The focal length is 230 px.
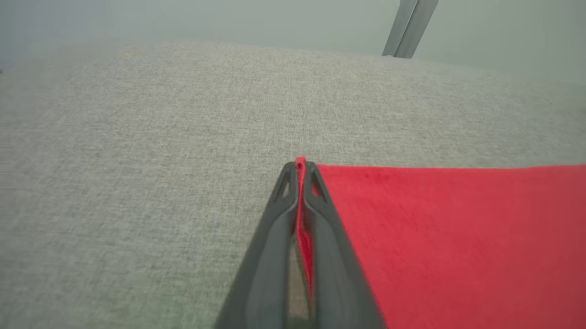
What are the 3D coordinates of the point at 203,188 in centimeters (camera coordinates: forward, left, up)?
(10.9, 4.4, -1.5)

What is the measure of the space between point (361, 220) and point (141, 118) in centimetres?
14.3

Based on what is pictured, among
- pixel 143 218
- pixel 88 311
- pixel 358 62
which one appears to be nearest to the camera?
pixel 88 311

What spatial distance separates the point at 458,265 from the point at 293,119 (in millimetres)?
112

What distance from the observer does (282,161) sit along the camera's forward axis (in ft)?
0.398

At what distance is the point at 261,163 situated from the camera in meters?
0.120

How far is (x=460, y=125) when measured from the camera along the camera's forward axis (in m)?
0.153

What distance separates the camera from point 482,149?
0.138 m

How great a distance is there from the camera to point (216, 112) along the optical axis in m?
0.146

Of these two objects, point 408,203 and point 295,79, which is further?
point 295,79

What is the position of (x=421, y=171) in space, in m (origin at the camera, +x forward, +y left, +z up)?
(0.123, -0.071, -0.008)

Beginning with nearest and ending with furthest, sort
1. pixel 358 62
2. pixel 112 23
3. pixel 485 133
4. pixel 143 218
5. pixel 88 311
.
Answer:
1. pixel 88 311
2. pixel 143 218
3. pixel 485 133
4. pixel 358 62
5. pixel 112 23

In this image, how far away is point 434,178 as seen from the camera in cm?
12.0

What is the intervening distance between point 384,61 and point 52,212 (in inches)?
10.07

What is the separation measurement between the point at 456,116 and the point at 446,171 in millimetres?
61

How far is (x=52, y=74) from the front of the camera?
0.173 metres

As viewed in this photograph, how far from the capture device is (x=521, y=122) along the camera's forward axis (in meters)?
0.161

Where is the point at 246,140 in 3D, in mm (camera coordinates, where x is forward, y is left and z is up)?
(130, 28, 9)

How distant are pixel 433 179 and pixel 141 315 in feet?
0.473

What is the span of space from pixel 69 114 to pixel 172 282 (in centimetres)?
13.9

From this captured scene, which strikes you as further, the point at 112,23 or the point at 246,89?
the point at 112,23

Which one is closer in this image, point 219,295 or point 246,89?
point 219,295

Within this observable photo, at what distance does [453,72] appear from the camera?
20.9cm
